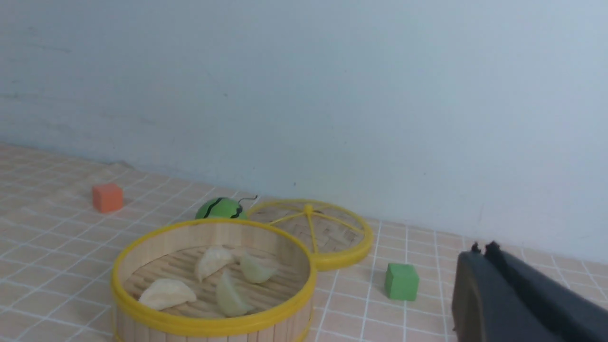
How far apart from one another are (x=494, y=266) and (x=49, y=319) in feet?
1.728

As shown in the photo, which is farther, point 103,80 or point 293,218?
point 103,80

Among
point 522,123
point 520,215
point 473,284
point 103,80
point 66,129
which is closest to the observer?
point 473,284

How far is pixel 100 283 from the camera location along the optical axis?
21.78 inches

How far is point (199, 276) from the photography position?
1.752 ft

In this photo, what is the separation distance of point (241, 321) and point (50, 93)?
750mm

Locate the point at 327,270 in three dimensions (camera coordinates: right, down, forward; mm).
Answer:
(21, 133, 625)

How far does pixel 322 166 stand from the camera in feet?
2.646

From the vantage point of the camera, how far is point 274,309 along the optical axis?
1.398ft

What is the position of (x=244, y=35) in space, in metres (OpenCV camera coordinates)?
(-0.119, -0.248, 0.747)

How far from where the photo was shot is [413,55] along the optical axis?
0.686 meters

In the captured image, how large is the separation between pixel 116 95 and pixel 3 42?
0.262 meters

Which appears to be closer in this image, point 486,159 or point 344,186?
point 486,159

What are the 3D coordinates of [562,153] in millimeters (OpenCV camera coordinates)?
(392, -40, 682)

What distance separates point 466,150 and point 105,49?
0.692 meters

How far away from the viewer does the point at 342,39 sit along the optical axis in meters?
0.705

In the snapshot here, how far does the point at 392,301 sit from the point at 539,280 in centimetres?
50.0

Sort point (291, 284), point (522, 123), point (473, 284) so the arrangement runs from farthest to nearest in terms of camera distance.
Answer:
point (522, 123), point (291, 284), point (473, 284)

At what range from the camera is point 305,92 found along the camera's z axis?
0.759m

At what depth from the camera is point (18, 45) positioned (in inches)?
34.25

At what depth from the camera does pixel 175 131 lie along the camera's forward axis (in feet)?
2.823

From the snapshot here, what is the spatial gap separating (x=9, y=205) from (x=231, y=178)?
1.239 feet

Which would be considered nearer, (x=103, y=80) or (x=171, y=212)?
(x=171, y=212)
